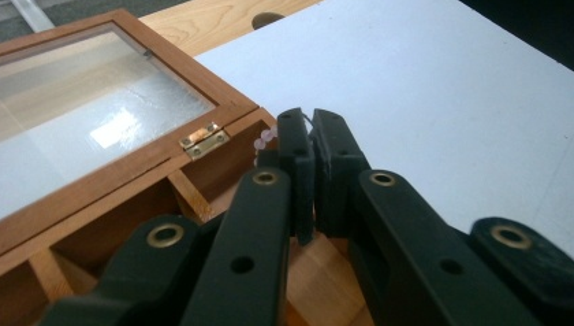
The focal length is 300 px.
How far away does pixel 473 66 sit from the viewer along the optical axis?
337mm

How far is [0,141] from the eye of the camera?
0.639 ft

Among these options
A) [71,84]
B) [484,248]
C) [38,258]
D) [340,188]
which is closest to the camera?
[484,248]

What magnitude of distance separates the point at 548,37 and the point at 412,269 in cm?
52.3

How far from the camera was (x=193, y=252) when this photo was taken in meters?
0.062

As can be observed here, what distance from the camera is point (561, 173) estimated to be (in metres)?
0.273

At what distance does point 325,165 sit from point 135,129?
175 mm

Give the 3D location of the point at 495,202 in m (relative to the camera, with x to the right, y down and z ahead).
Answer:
(0.171, 0.032, 0.242)

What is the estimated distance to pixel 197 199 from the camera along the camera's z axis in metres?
0.146

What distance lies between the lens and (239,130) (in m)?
0.172

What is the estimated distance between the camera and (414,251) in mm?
57

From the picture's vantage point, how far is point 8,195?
0.177m

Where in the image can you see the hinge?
(202,140)

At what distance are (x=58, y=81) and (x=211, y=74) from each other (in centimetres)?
12.7

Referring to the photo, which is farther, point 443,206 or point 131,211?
point 443,206

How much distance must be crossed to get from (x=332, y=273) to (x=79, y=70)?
247mm

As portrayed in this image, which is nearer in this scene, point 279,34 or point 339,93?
point 339,93

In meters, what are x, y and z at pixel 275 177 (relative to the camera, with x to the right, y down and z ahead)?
(-0.003, 0.004, 0.080)
